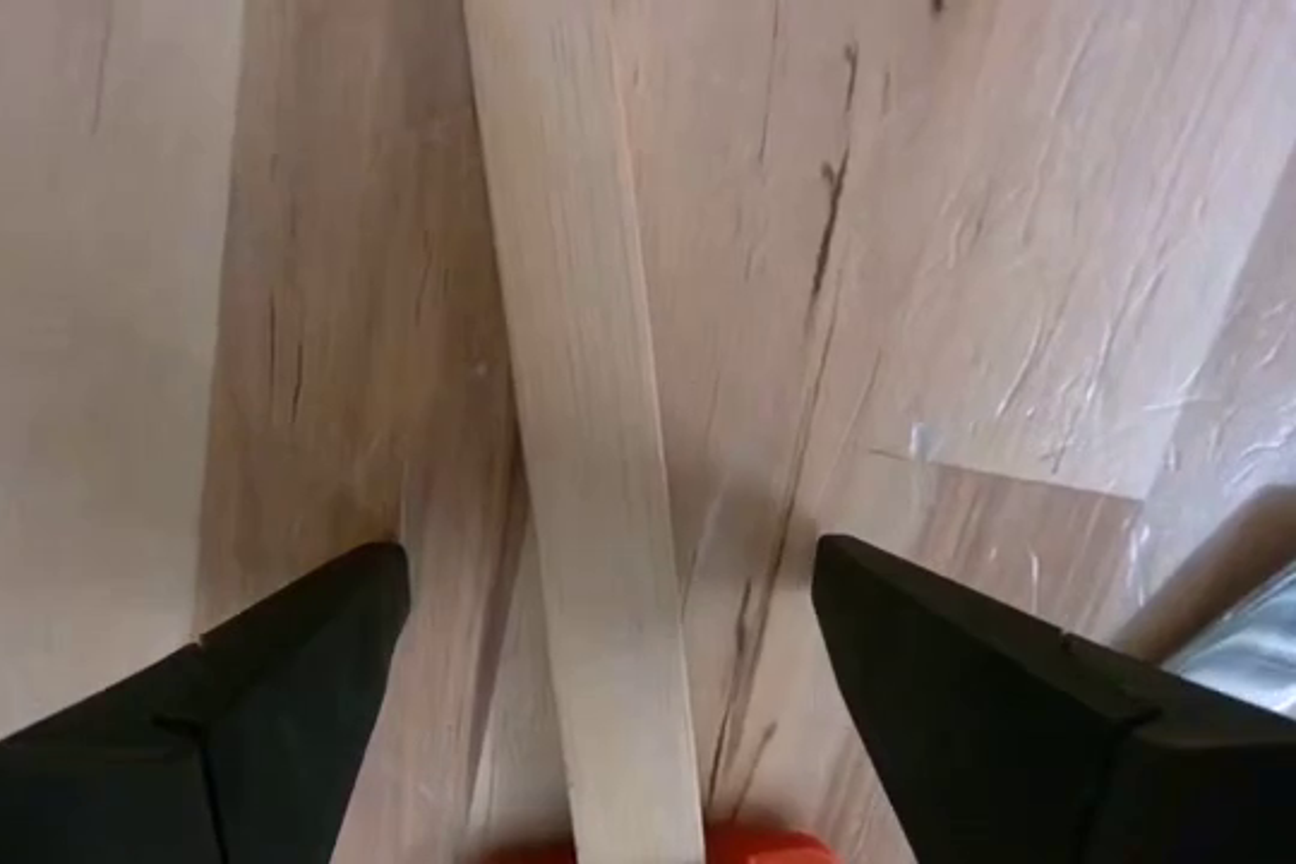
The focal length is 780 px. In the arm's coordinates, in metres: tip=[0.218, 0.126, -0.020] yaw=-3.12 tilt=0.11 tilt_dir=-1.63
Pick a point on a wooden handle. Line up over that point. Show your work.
Wooden handle: pixel (577, 457)
Going straight down, the gripper lands at: (622, 563)
Error right in the image ≈ -0.007 m
Error up in the image ≈ 0.016 m
Image right, in the arm's axes = (cos(yaw), sin(yaw)) = (cos(-3.12), sin(-3.12)) = (-1.000, -0.022)
Image up, in the arm's axes = (-sin(yaw), cos(yaw)) = (0.022, -1.000)
Move = error right × image right + error up × image up = -0.007 × (-1.000, -0.022) + 0.016 × (0.022, -1.000) = (0.007, -0.016) m
New position = tip + move = (0.218, 0.126) + (0.007, -0.016) = (0.225, 0.110) m
Distance to move = √(0.007² + (-0.016)²) = 0.017 m
Lined up before moving (within 0.02 m)? 0.017 < 0.02, so yes
